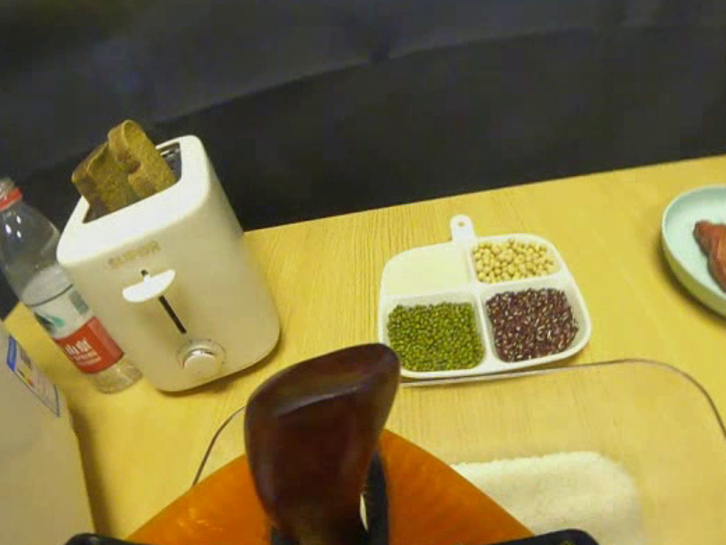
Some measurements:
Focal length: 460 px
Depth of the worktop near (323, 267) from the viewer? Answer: I'd say 43.9 cm.
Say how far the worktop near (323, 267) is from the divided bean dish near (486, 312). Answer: Around 17.7 cm, point to point.
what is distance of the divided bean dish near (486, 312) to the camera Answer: It's roughly 32.7 cm from the lens.
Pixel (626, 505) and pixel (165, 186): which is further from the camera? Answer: Pixel (165, 186), by depth.
